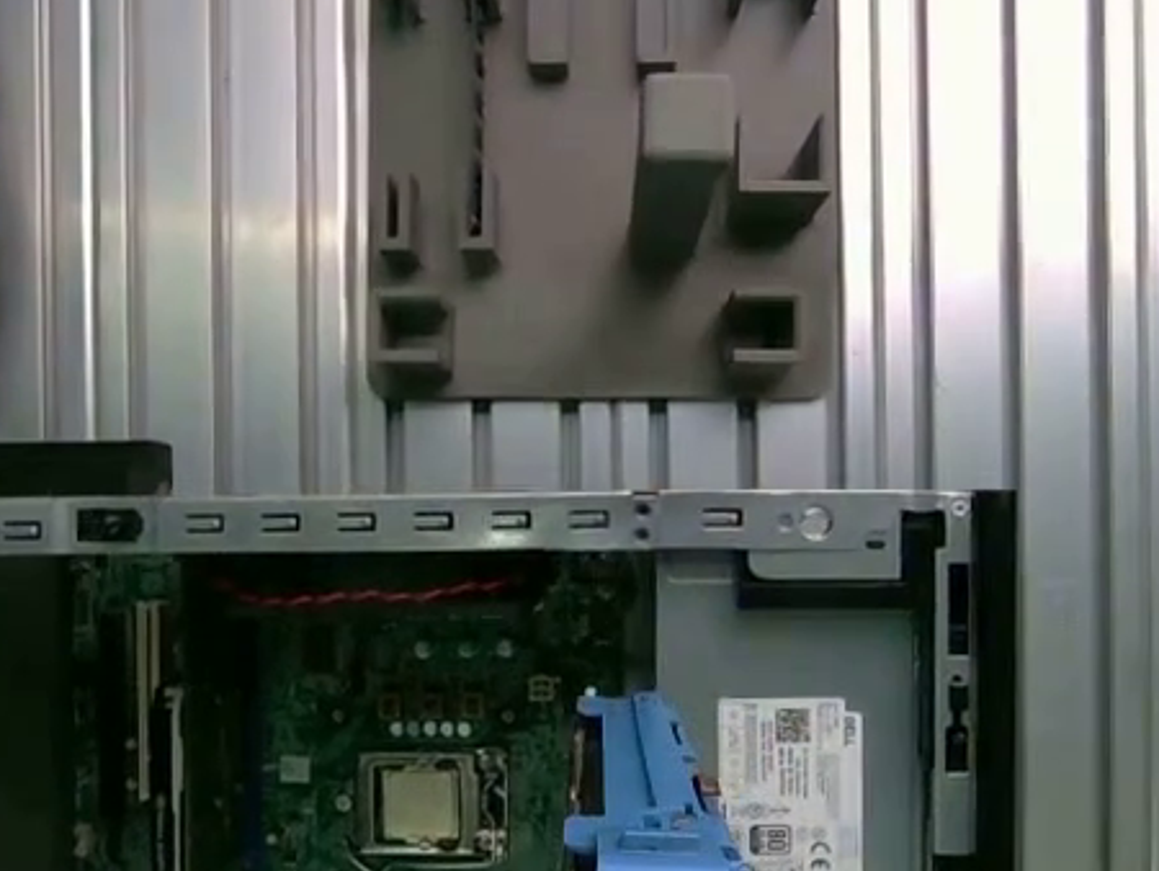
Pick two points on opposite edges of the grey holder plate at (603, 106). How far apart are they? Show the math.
True size ≈ 20.0 cm
Edges: (372, 155), (835, 155)
Size in the image = 835 - 372 = 463 px
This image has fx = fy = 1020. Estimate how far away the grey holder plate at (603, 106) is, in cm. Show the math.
Distance from the camera = focal length · true size / size in the image = 1020 · 20.0 / 463 = 44.1 cm
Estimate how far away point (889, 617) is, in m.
0.300
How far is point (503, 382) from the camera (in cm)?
45.1
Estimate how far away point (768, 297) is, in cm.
41.2
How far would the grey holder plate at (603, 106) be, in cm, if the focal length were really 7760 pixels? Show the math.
Distance from the camera = focal length · true size / size in the image = 7760 · 20.0 / 463 = 335.2 cm
